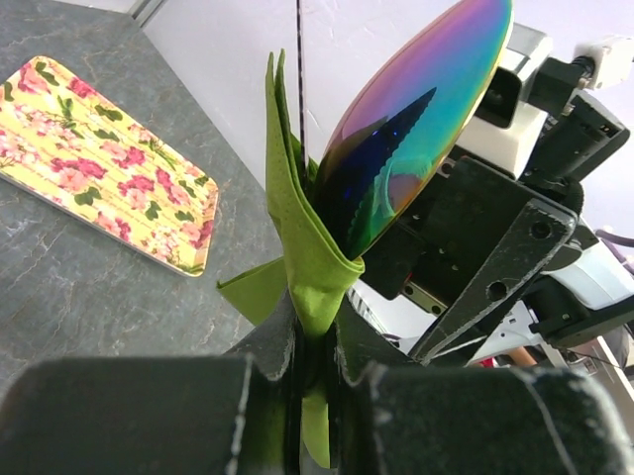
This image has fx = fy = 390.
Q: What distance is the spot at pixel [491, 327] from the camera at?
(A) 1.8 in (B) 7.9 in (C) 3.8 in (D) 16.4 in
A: (B)
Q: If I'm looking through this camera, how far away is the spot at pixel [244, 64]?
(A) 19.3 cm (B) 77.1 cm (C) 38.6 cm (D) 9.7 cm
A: (B)
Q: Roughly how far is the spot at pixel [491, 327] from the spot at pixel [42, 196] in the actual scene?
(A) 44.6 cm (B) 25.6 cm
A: (A)
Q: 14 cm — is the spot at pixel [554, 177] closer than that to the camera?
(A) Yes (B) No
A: (B)
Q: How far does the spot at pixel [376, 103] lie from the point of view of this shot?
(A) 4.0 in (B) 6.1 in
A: (A)
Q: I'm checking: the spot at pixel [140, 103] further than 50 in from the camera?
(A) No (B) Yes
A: (A)
